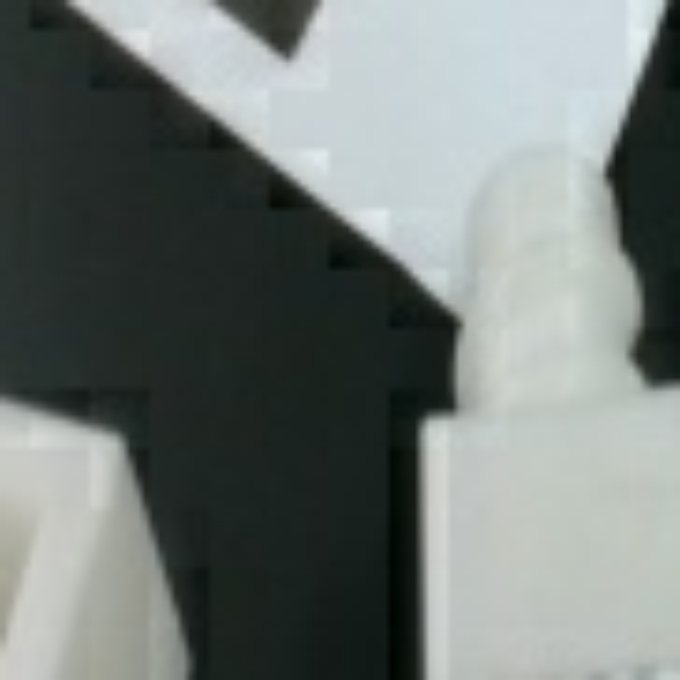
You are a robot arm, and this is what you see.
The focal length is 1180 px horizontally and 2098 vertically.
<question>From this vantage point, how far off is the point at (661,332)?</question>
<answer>16.3 cm</answer>
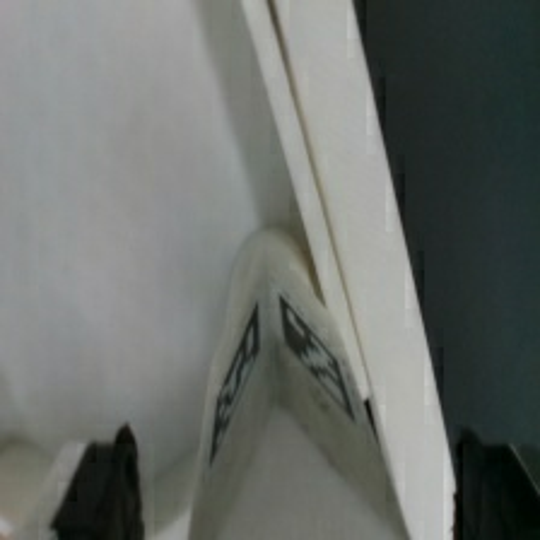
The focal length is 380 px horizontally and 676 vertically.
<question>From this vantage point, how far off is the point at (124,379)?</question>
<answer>15.7 cm</answer>
